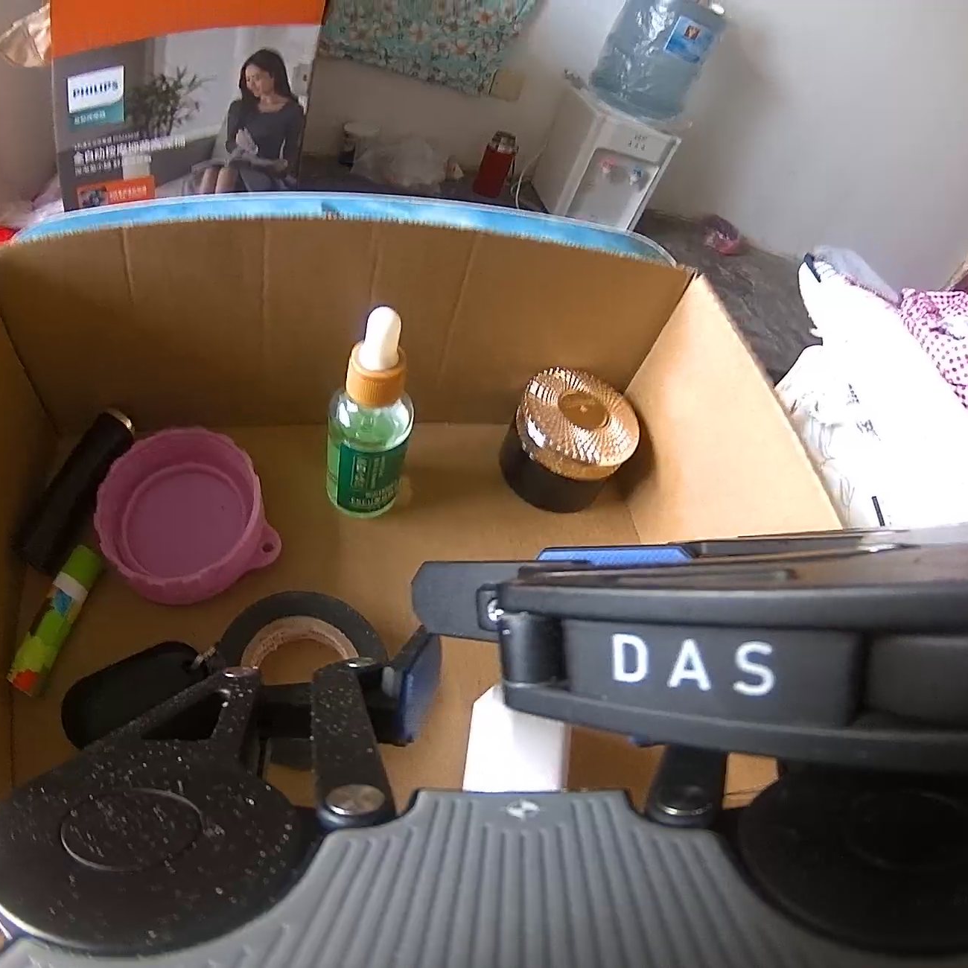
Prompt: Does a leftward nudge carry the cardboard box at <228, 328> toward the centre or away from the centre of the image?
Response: away from the centre

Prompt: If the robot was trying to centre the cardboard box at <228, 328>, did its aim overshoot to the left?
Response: no

